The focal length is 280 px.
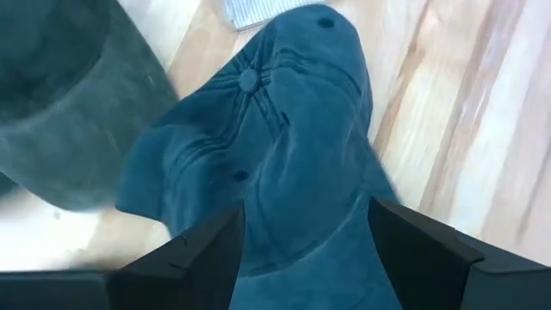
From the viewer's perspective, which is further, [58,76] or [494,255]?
[58,76]

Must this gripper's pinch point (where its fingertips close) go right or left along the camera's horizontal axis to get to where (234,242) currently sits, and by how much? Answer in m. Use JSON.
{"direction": "left", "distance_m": 0.024}

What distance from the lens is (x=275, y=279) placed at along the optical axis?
15.3 centimetres

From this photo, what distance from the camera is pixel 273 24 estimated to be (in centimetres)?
18.1

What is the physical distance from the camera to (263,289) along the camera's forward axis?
155 millimetres

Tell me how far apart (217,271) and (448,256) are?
5.6cm

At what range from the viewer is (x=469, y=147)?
0.211 metres

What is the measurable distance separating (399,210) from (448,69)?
0.188 m

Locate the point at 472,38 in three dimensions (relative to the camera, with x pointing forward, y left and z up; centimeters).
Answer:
(22.6, -15.9, 9.8)

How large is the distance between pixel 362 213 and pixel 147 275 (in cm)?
14.3

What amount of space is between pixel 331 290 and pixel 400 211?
8.6 cm

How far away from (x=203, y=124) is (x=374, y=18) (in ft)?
0.556

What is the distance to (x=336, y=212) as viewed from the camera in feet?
0.514

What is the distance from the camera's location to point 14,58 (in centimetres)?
16.4

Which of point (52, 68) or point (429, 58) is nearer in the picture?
point (52, 68)

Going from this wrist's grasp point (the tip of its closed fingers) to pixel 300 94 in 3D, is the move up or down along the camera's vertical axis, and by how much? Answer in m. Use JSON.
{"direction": "up", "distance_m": 0.052}

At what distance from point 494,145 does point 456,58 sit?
7.6 cm

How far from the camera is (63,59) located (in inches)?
7.10

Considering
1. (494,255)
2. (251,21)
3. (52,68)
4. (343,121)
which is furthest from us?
(251,21)

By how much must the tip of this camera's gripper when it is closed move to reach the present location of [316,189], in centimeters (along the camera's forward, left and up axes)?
(3.7, -1.0, 0.3)

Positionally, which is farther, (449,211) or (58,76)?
(449,211)

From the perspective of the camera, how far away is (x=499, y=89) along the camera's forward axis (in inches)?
8.52

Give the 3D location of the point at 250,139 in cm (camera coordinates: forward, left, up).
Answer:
(20.3, 2.0, 1.4)

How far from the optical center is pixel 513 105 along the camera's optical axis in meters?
0.213

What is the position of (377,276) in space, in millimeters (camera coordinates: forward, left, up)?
(157, -57, -67)

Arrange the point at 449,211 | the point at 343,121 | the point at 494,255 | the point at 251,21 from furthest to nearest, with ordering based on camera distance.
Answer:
the point at 251,21 > the point at 449,211 > the point at 343,121 > the point at 494,255

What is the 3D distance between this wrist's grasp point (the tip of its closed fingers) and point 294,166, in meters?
0.036
